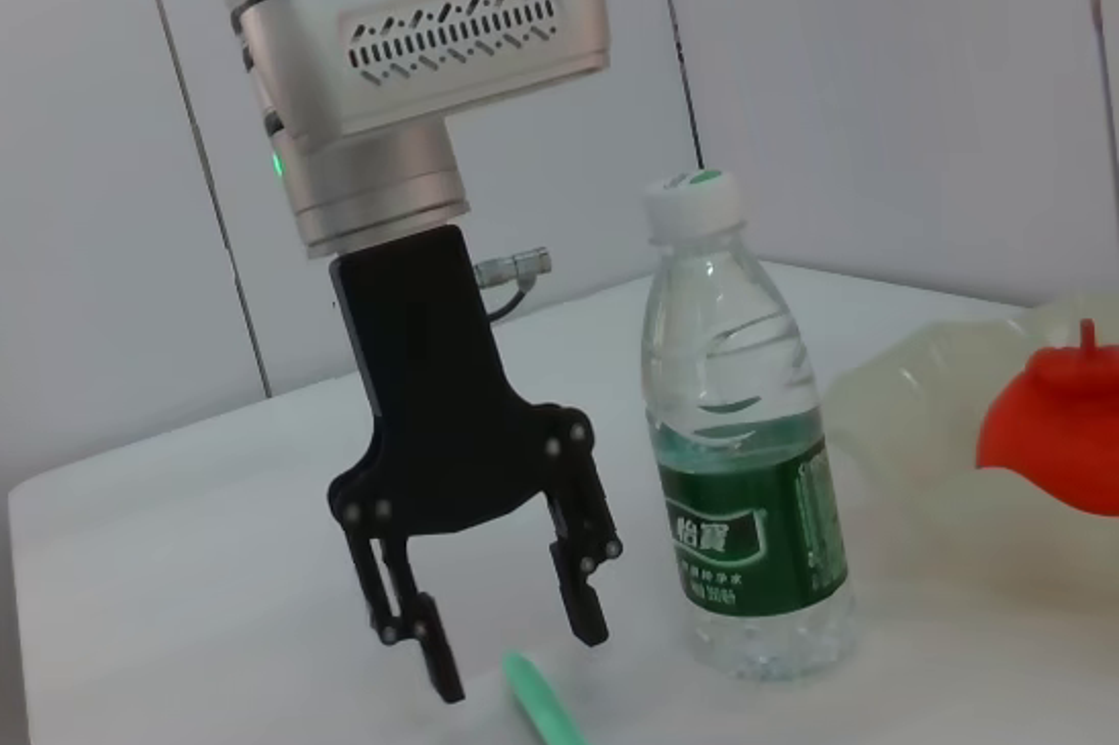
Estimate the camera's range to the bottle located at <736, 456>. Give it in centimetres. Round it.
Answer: Around 42 cm
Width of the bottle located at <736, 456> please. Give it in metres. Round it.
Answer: Around 0.06 m
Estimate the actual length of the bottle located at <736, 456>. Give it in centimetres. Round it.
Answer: Around 18 cm
